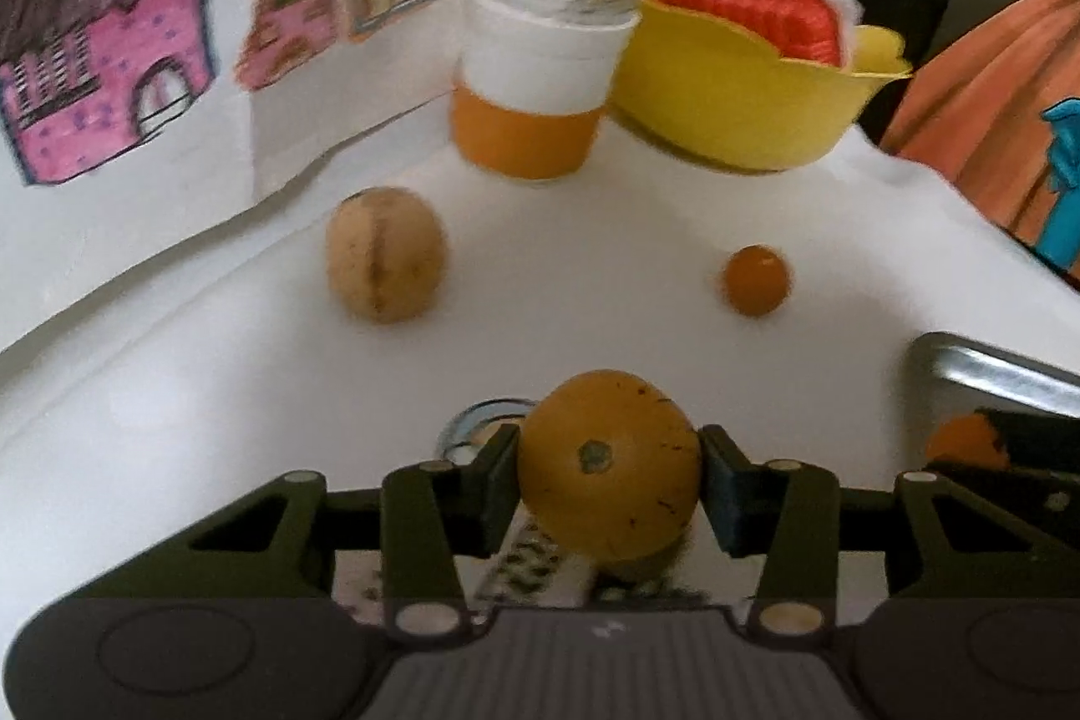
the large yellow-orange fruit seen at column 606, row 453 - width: 4 centimetres
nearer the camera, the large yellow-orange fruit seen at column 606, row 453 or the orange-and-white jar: the large yellow-orange fruit
